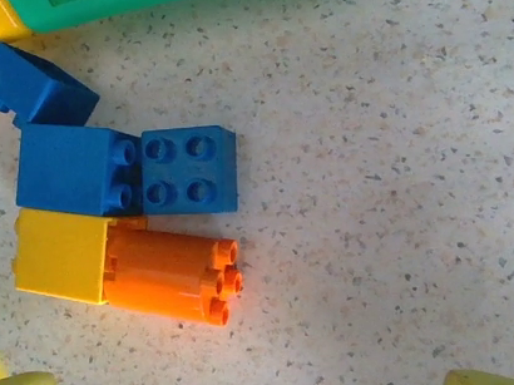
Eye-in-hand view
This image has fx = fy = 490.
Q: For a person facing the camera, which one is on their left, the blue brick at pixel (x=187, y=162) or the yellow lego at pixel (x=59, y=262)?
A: the blue brick
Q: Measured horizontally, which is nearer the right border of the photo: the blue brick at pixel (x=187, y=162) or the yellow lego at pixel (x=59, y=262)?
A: the blue brick
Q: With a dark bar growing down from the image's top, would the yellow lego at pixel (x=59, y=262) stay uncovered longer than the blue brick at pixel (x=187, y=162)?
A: yes
